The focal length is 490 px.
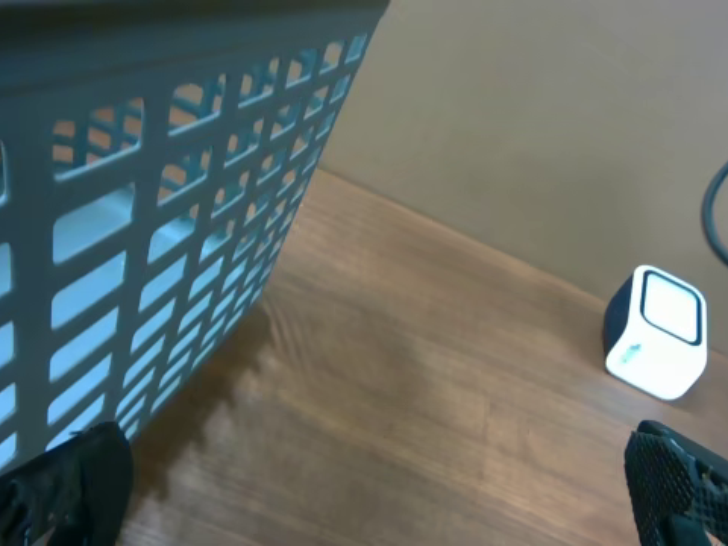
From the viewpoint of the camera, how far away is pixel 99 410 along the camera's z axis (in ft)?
0.633

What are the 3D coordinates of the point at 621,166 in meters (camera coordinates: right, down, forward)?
(0.303, -0.126, 0.564)

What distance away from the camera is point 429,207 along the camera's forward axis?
66.5 cm

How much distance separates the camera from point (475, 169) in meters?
0.620

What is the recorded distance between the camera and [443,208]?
2.165ft

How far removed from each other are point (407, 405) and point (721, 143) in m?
0.452

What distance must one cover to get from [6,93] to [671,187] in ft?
2.095

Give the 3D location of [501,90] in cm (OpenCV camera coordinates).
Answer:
(15.9, -21.1, 56.2)

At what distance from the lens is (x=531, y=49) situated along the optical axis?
531 mm

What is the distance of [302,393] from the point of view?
375 mm

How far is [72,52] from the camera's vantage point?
88 millimetres

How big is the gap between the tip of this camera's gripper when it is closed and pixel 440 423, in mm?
317

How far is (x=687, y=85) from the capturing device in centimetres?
50.2

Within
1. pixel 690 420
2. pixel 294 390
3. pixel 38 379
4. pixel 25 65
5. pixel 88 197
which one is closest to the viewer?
pixel 25 65

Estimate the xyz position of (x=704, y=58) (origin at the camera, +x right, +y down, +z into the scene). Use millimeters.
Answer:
(349, -220, 486)

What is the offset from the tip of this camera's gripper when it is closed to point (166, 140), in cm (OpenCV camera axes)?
(-5.6, -6.9, 3.9)

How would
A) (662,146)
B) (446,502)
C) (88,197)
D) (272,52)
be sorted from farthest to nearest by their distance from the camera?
(662,146) → (446,502) → (272,52) → (88,197)

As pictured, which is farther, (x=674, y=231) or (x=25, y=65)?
(x=674, y=231)

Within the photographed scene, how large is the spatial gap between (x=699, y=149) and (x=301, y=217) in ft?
1.492

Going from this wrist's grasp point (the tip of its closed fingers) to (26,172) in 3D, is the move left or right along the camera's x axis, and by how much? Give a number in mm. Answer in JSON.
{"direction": "left", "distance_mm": 67}

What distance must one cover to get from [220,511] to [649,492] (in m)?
0.265

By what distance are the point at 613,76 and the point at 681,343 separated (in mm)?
294

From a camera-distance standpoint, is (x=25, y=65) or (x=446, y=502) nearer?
(x=25, y=65)

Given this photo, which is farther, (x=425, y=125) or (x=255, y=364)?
(x=425, y=125)

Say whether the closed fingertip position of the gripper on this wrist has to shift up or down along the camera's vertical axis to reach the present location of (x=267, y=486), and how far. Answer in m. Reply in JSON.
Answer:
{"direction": "down", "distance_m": 0.100}

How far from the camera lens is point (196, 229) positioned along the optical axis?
0.184 meters
